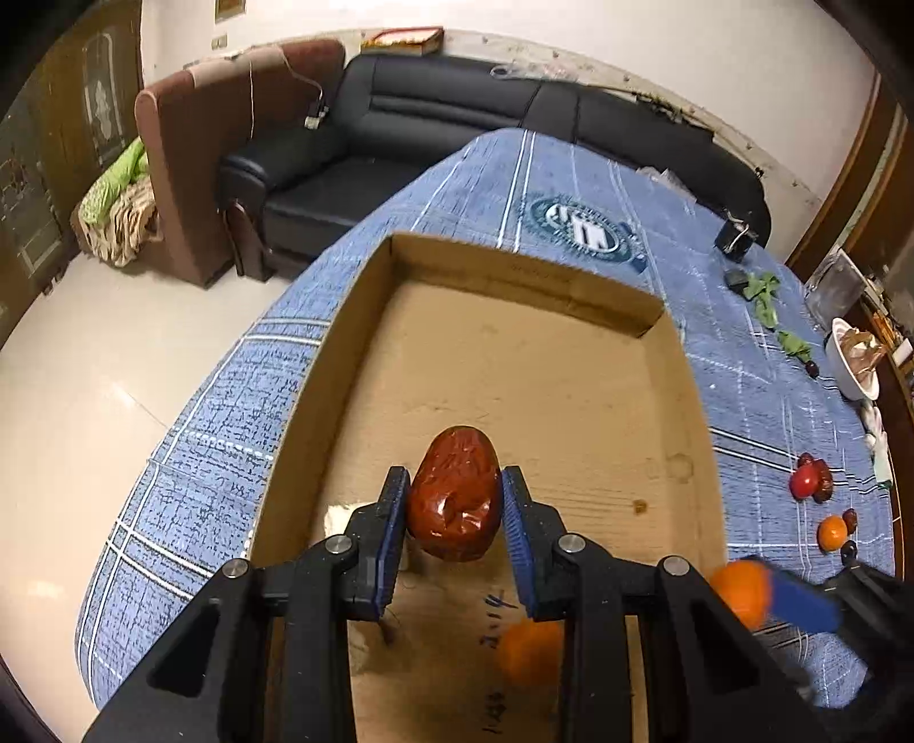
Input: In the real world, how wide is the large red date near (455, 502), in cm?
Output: 2.9
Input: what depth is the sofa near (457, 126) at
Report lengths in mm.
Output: 1040
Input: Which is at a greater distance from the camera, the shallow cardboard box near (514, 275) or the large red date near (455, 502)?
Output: shallow cardboard box
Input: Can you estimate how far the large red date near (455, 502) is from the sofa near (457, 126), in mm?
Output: 1359
